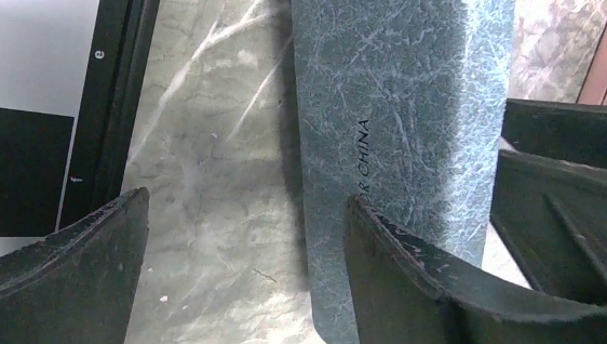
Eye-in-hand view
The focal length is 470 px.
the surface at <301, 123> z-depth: 16.2cm
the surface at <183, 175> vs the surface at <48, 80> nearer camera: the surface at <48, 80>
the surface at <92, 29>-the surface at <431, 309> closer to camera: the surface at <431, 309>
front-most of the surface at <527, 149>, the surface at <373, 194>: the surface at <373, 194>
